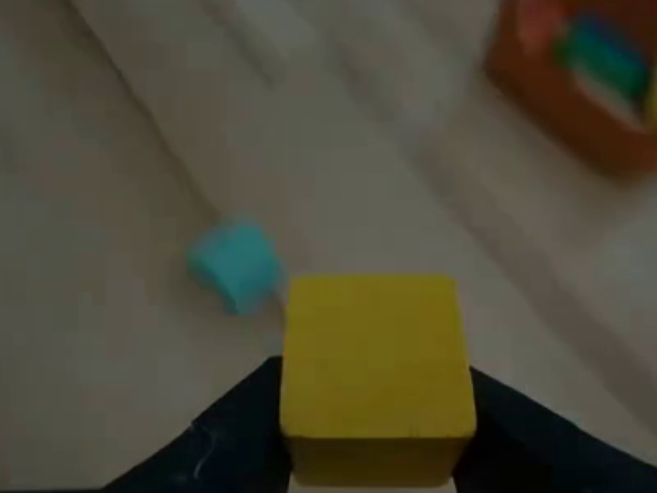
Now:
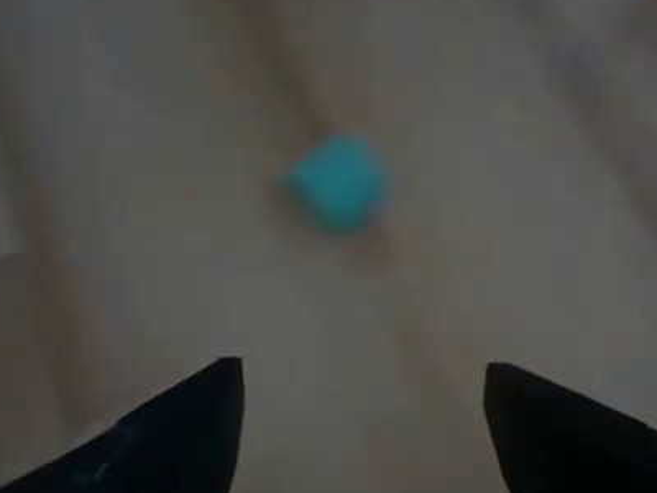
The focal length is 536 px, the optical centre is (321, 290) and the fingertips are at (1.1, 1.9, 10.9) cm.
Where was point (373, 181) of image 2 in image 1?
[271, 257]
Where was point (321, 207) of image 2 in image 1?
[225, 284]
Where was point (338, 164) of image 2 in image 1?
[237, 242]
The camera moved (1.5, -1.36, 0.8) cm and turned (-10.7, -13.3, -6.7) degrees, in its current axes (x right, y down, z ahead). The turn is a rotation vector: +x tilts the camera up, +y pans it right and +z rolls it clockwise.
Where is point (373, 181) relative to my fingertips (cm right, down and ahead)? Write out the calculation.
In image 1: (271, 257)
Lens distortion: small
With the camera's turn undone = (271, 257) rotated by (10.7, 13.3, 6.7) degrees = (407, 155)
Disparity in x = 407 - 373 = 34 px
Pixels from centre = 407 - 321 = 86 px
Depth = (focal length * move right - pixels from centre * move ahead) / disparity = (536 * 1.5 - 86 * 0.8) / 34 = (804 - 68.8) / 34 = 735.2 / 34 = 21.6 cm
Right of the camera = (x - centre x) * depth / focal length = (373 - 321) * 21.6 / 536 = 2.1 cm
Down from the camera = (y - centre y) * depth / focal length = (181 - 290) * 21.6 / 536 = -4.4 cm
Offset = (right, down, depth) - fingertips = (2.1, -4.4, 21.6) - (1.1, 1.9, 10.9) = (1.0, -6.3, 10.7) cm
Would closing now pinch that exact spot? no
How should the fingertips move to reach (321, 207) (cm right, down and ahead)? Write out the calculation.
In image 1: (225, 284)
Lens distortion: small
With the camera's turn undone = (225, 284) rotated by (10.7, 13.3, 6.7) degrees = (357, 179)
Disparity in x = 357 - 321 = 36 px
Pixels from centre = 357 - 321 = 36 px
Depth = (focal length * move right - pixels from centre * move ahead) / disparity = (536 * 1.5 - 36 * 0.8) / 36 = (804 - 28.8) / 36 = 775.2 / 36 = 21.5 cm
Right of the camera = (x - centre x) * depth / focal length = (321 - 321) * 21.5 / 536 = 0.0 cm
Down from the camera = (y - centre y) * depth / focal length = (207 - 290) * 21.5 / 536 = -3.3 cm
Offset = (right, down, depth) - fingertips = (0.0, -3.3, 21.5) - (1.1, 1.9, 10.9) = (-1.1, -5.2, 10.6) cm
Would closing now pinch that exact spot? no
